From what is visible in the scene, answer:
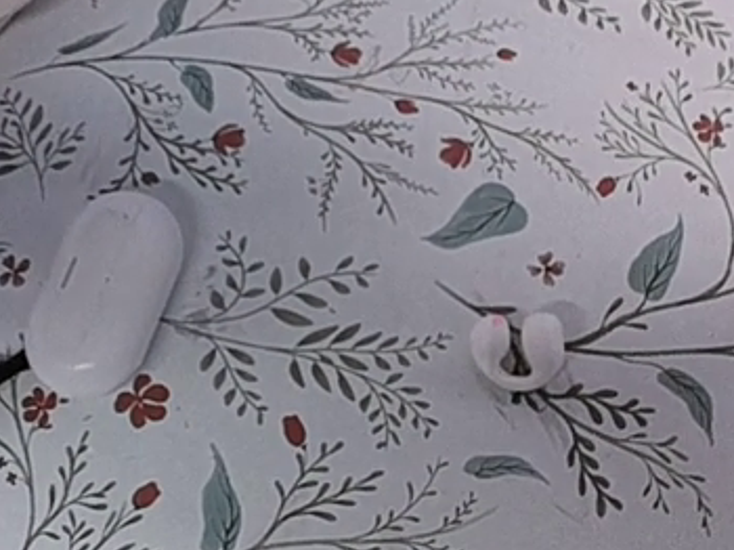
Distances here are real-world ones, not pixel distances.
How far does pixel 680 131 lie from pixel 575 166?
46 mm

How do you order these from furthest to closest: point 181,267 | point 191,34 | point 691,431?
point 191,34 → point 181,267 → point 691,431

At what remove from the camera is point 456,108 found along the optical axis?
243 mm

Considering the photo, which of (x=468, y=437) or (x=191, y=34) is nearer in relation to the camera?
(x=468, y=437)

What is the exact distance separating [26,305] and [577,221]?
0.185 m

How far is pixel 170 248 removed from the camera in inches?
8.25

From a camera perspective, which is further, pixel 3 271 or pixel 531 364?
pixel 3 271

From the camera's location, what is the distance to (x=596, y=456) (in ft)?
0.660

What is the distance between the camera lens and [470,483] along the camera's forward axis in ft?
0.655

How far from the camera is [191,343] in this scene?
0.215 meters

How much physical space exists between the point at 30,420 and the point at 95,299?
0.165 ft

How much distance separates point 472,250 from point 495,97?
59 mm

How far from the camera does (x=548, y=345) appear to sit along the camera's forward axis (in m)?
0.201

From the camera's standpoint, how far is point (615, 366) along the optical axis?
0.691ft

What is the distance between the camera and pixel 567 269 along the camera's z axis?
8.72 inches

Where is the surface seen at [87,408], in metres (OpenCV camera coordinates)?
(-0.087, 0.042, 0.208)

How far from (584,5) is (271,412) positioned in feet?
0.628

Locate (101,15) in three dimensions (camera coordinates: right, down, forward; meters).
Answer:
(-0.105, -0.106, 0.263)

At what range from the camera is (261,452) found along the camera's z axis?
20.4cm

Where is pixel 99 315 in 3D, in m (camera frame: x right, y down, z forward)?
(-0.077, 0.012, 0.195)

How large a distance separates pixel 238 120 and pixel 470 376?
4.62 inches

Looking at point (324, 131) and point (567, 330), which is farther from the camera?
point (324, 131)

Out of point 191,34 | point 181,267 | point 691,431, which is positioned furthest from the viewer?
point 191,34
